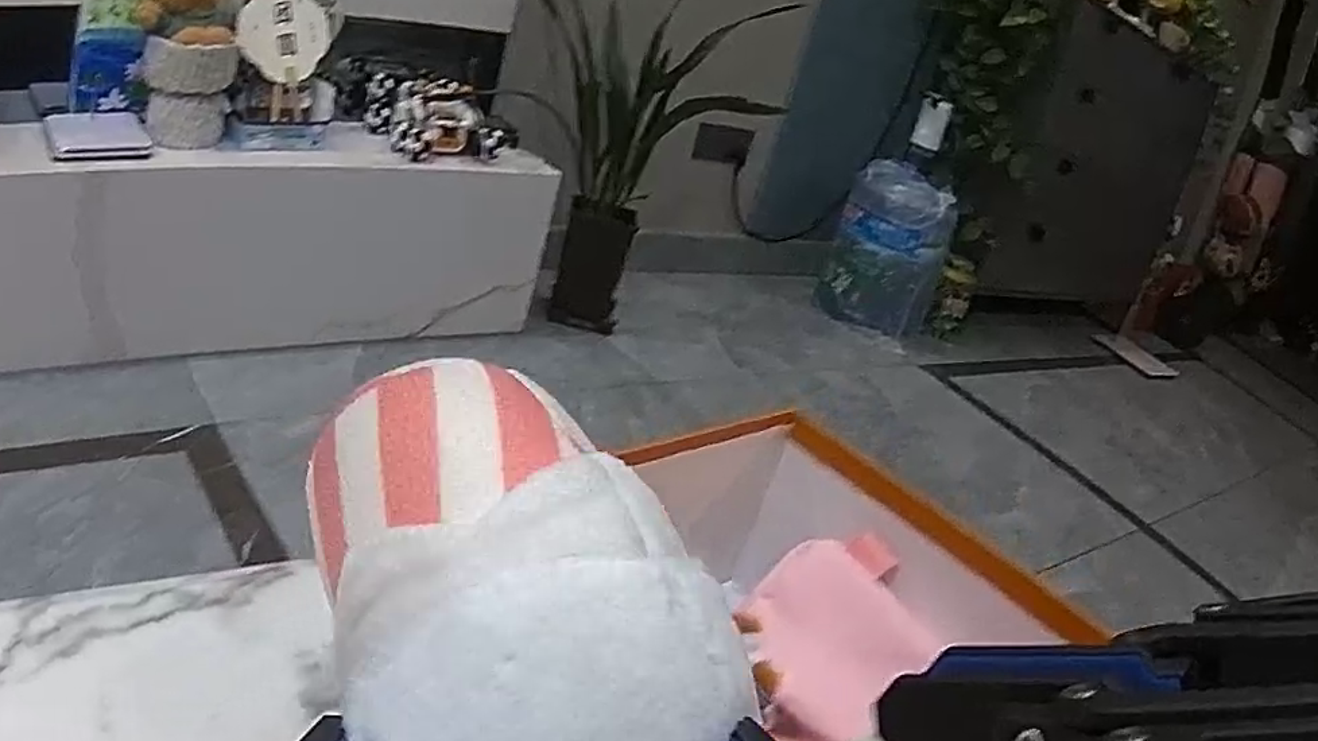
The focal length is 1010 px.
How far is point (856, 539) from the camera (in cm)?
47.6
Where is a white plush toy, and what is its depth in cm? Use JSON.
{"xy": [549, 685], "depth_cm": 12.8}
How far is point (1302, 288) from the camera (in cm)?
417.0
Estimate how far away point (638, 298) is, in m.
2.050
